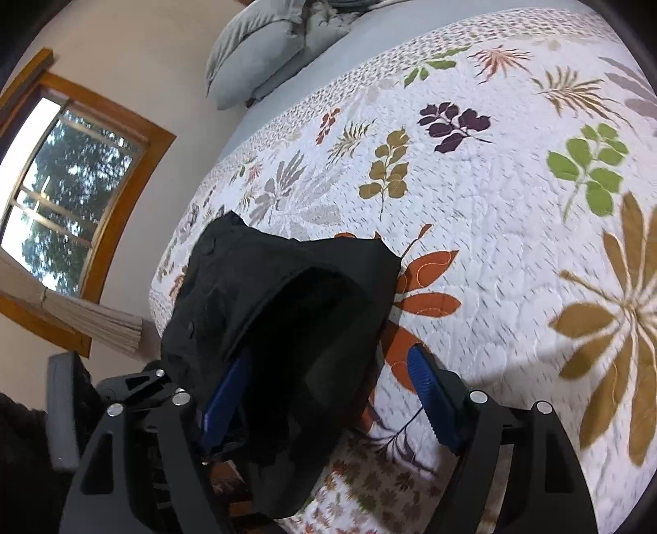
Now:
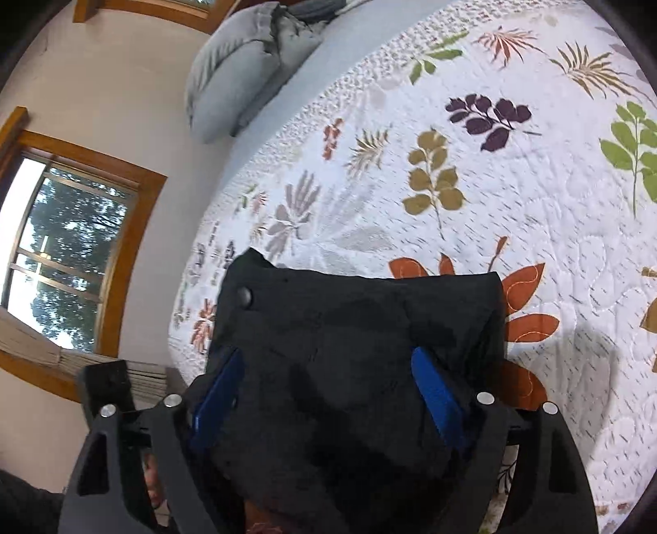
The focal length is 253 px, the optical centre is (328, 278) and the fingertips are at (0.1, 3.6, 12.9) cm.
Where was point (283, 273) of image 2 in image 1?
[245, 229]
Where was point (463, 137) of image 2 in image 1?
[423, 138]
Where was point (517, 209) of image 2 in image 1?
[448, 203]
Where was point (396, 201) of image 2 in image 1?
[355, 186]
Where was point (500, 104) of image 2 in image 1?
[466, 113]
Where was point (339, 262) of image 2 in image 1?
[300, 232]
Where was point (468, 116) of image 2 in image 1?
[435, 121]
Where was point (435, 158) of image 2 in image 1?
[395, 153]
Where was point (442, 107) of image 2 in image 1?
[418, 110]
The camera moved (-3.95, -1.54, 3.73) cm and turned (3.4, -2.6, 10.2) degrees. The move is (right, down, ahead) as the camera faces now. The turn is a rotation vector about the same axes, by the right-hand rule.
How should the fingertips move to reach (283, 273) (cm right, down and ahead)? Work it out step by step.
Match in image 1: (245, 229)
Lens distortion: too large to triangulate
Depth by eye ~ 19.0 cm
Right of the camera = (x - centre x) * depth / focal length = (283 - 328) * 19.0 / 253 = -3.4 cm
Down from the camera = (y - centre y) * depth / focal length = (273 - 278) * 19.0 / 253 = -0.4 cm
From the fingertips = (right, down, depth) - fingertips = (-3.4, -0.4, 19.0) - (0.1, 3.6, 12.9) = (-3.5, -4.0, 6.1) cm
Is that point where the fingertips would close? no
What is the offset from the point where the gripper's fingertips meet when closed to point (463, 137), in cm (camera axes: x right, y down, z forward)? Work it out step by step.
Match in image 1: (423, 138)
Lens distortion: too large to triangulate
Depth by eye ~ 17.1 cm
Right of the camera ~ 11.7 cm
Down from the camera ~ -12.3 cm
From the fingertips = (right, down, depth) - fingertips = (11.7, -12.3, 17.1) - (0.1, 3.6, 12.9) = (11.6, -15.9, 4.2) cm
Is that point where the fingertips would close? no
